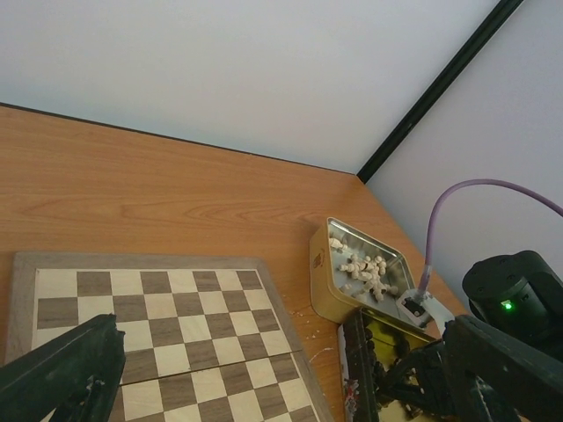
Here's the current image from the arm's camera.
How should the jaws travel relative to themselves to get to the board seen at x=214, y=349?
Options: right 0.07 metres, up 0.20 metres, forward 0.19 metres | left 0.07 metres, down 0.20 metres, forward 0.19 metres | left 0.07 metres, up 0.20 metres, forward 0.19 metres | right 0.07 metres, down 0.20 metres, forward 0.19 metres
left 0.07 metres, down 0.20 metres, forward 0.19 metres

